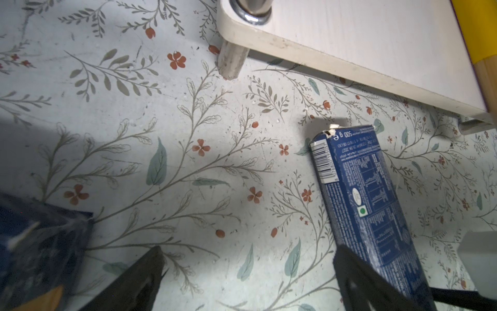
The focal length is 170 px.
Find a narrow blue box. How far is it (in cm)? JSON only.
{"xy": [370, 228], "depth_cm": 15.2}
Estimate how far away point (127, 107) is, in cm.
13.7
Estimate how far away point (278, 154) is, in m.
0.18
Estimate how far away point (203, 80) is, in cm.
16.4
